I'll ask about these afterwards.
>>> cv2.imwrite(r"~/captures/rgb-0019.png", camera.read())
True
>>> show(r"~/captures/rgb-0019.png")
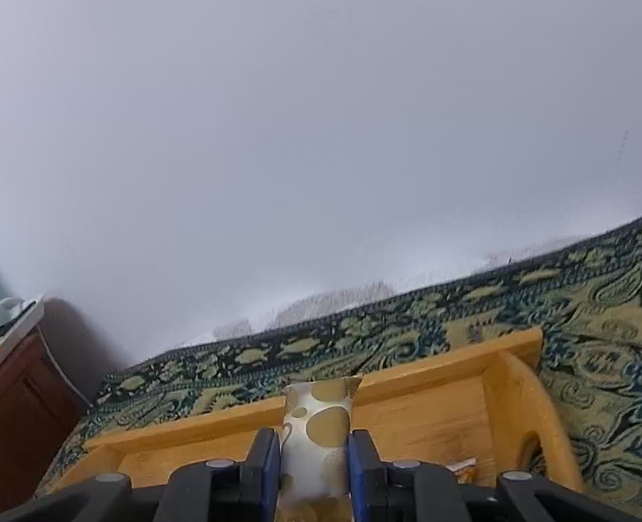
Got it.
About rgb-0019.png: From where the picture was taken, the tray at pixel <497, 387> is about 27 cm away.
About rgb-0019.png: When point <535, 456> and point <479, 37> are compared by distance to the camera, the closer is point <535, 456>.
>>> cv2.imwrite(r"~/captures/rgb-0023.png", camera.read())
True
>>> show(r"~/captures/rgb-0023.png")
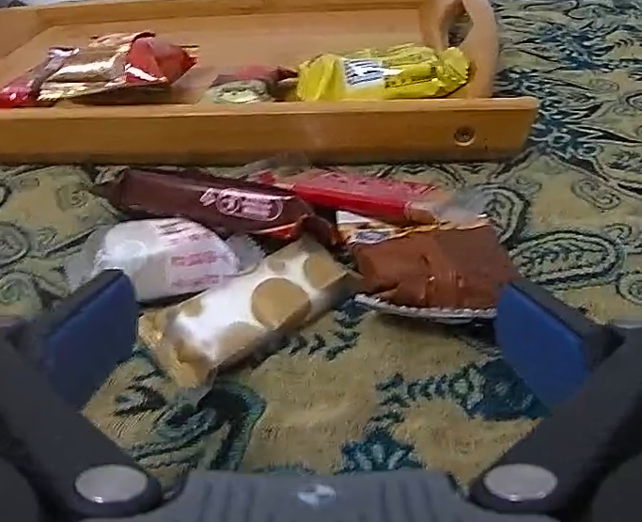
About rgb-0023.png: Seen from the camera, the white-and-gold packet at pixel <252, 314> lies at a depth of 21 cm.
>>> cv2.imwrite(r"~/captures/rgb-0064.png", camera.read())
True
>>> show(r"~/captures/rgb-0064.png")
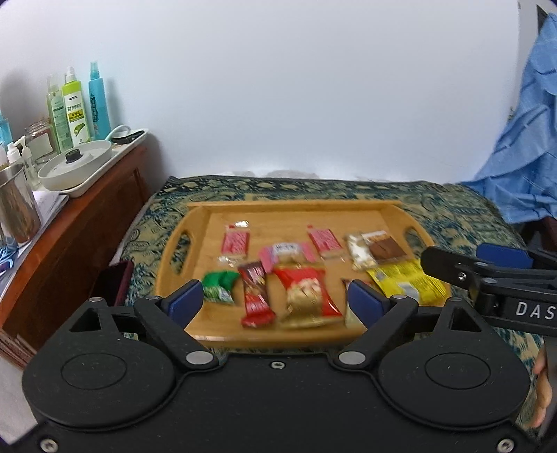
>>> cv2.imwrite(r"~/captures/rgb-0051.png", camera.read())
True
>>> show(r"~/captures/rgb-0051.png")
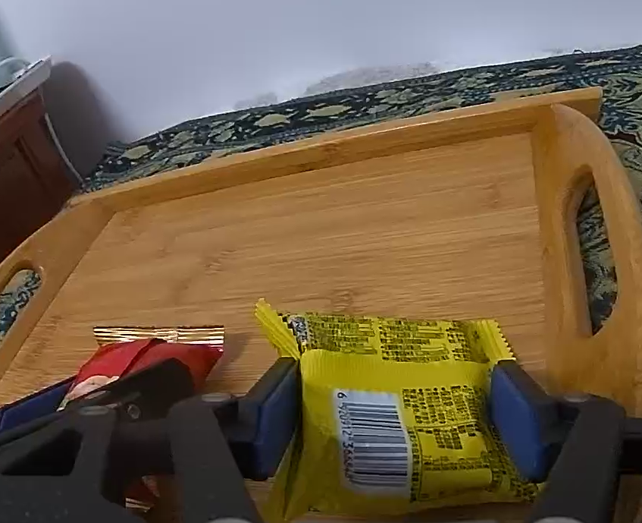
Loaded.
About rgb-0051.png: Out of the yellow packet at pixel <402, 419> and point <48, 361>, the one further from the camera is point <48, 361>.
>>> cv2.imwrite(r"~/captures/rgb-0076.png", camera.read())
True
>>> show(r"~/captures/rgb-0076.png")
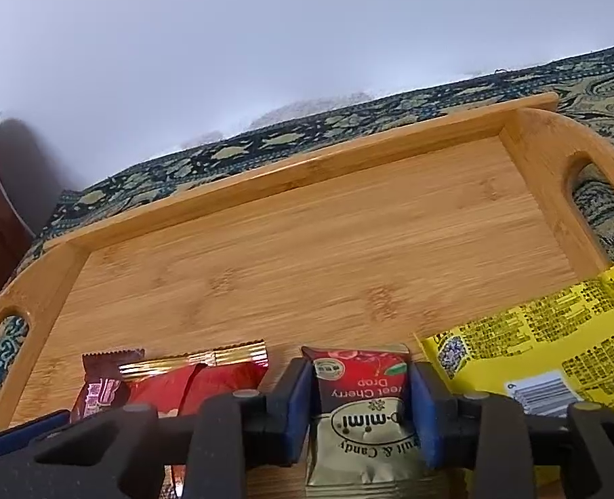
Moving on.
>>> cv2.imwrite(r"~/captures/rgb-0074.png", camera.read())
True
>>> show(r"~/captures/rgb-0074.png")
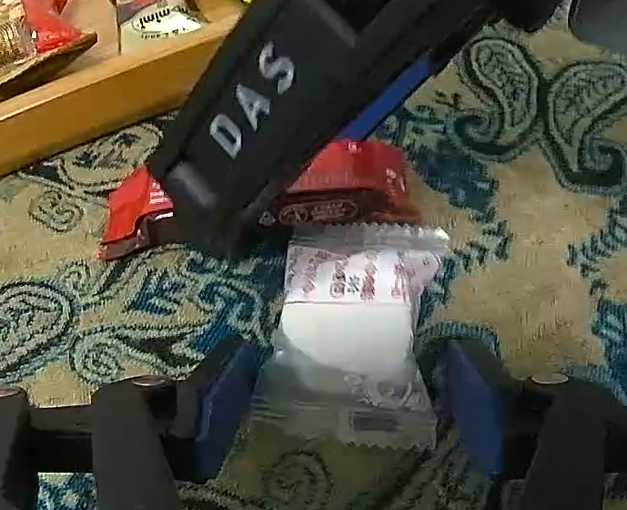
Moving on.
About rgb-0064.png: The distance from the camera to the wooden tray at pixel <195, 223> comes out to 39 cm.
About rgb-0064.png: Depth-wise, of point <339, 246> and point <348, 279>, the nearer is point <348, 279>.
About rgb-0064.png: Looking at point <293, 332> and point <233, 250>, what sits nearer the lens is point <293, 332>.
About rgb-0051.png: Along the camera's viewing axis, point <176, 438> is 9 cm out.
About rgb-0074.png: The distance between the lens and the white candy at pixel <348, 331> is 15 cm.
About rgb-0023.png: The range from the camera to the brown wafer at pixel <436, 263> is 21 cm.
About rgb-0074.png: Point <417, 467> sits 16 cm from the camera.
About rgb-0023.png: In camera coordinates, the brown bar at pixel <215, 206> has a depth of 24 cm.
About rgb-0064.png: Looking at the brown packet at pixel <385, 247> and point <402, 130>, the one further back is point <402, 130>.
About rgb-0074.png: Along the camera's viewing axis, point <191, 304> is 19 cm out.
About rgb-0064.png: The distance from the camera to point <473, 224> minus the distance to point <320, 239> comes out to 6 cm.
